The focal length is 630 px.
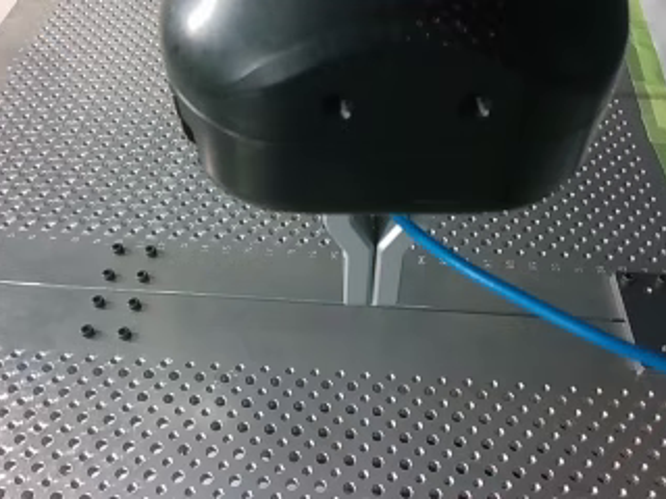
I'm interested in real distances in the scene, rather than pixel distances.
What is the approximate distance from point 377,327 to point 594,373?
0.174 meters

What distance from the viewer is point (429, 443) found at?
0.460m

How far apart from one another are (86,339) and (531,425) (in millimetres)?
355

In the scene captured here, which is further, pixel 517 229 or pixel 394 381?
pixel 517 229

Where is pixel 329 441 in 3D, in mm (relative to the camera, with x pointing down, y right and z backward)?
(141, -2, -459)

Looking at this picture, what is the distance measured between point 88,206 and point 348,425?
13.12 inches

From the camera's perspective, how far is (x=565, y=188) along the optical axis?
0.644 meters

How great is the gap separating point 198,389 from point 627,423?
0.325 m

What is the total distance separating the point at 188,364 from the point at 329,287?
0.138 metres

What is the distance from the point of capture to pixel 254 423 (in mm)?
467

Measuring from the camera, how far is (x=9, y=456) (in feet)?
1.462

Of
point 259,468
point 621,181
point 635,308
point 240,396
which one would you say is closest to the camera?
point 259,468

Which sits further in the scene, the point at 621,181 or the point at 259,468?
the point at 621,181

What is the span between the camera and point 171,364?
0.497m

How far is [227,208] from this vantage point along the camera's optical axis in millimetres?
613

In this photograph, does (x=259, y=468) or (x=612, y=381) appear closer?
(x=259, y=468)

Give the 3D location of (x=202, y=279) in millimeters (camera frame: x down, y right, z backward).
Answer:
(27, -115, -555)

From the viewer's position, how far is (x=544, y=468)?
450 millimetres

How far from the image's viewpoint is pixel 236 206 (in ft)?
2.023

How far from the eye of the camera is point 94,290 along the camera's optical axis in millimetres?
543

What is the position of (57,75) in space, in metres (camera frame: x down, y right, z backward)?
(-0.205, -0.325, -0.750)

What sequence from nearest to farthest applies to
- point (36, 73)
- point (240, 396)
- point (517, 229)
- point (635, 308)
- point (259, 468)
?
point (259, 468) < point (240, 396) < point (635, 308) < point (517, 229) < point (36, 73)

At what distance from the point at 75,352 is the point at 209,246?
14.8 centimetres
